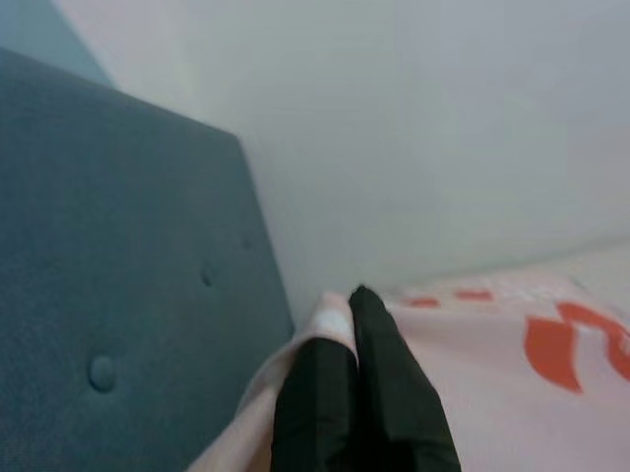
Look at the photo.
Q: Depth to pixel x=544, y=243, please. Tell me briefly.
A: Pixel x=544, y=243 sits about 0.913 m away.
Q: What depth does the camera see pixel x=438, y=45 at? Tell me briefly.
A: Around 0.807 m.
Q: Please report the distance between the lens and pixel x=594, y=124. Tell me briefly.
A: I'd say 0.861 m.
